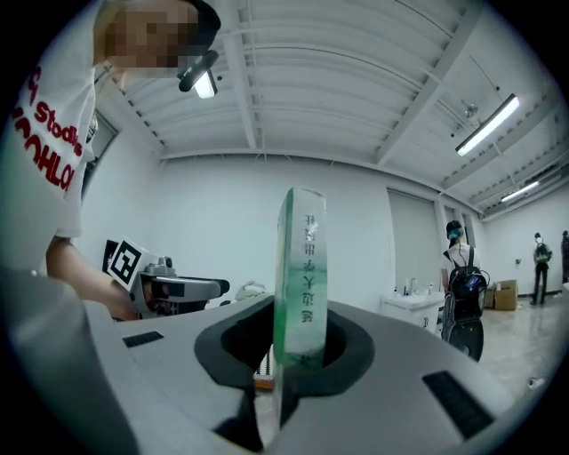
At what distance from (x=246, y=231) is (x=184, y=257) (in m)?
0.991

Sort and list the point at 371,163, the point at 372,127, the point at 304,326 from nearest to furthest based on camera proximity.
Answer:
the point at 304,326
the point at 372,127
the point at 371,163

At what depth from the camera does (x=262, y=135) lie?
1782 millimetres

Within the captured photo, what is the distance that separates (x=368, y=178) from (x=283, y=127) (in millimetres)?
1618

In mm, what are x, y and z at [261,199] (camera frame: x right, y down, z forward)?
(-355, -419, 1858)

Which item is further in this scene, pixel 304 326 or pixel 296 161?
pixel 296 161

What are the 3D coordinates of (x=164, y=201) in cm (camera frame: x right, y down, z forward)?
(-213.1, -48.4, 183.4)

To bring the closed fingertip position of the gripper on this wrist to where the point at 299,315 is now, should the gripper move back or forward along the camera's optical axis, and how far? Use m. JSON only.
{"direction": "back", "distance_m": 0.042}

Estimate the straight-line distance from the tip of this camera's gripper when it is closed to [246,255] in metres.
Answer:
1.647

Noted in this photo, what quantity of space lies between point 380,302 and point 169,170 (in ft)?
13.850

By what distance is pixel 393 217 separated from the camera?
205.8 centimetres

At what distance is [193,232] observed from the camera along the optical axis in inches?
67.26

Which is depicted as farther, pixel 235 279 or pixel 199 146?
pixel 199 146

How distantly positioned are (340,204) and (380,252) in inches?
35.62

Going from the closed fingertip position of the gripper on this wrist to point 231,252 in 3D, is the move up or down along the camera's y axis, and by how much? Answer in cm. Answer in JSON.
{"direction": "down", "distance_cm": 25.3}

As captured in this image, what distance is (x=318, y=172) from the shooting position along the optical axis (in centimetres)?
201.5

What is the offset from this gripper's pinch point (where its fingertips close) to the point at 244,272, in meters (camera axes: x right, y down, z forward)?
(-0.527, 0.486, 1.486)

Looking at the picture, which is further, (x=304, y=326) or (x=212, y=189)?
(x=212, y=189)

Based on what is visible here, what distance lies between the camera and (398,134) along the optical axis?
4.164ft

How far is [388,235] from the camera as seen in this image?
1776mm

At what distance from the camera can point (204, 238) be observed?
1689 mm

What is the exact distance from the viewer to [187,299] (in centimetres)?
15.2

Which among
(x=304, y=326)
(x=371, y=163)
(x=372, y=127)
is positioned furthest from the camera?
(x=371, y=163)

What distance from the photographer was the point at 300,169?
202.1cm

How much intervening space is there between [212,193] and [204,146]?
95.4cm

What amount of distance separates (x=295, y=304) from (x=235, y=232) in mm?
1799

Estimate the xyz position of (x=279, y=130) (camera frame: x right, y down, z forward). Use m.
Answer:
(-0.110, -1.478, 1.745)
